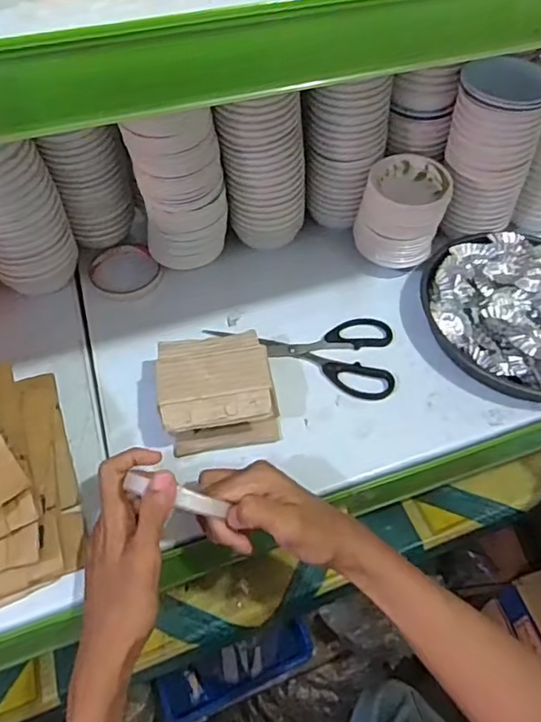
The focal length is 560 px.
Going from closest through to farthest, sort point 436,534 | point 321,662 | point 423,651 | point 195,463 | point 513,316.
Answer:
1. point 423,651
2. point 195,463
3. point 513,316
4. point 436,534
5. point 321,662

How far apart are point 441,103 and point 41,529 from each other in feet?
1.789

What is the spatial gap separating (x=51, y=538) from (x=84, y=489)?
5.8 centimetres

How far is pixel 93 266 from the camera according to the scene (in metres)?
0.646

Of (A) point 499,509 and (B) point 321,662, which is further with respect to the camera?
(B) point 321,662

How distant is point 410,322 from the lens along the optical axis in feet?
1.964

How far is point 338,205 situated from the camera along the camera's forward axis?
2.085 feet

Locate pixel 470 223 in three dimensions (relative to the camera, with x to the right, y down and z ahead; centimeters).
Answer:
(23.1, -16.2, 63.1)

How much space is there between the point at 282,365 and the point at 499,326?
0.218 m

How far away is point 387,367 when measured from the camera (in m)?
0.560

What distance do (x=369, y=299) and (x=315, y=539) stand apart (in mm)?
300

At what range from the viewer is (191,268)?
2.083 ft

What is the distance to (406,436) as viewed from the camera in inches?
21.08

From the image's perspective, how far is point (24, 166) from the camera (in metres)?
0.505

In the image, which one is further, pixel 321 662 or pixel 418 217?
pixel 321 662

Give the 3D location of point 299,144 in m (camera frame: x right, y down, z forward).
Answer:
(0.030, -0.234, 0.569)

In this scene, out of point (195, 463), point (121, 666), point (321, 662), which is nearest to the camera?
point (121, 666)

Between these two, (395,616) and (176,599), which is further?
(176,599)

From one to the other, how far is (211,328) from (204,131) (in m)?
0.204

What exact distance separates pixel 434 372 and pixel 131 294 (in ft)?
1.104

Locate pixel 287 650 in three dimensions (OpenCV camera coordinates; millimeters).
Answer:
(23, 400, 858)

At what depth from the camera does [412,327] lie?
595mm

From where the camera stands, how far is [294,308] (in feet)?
2.028
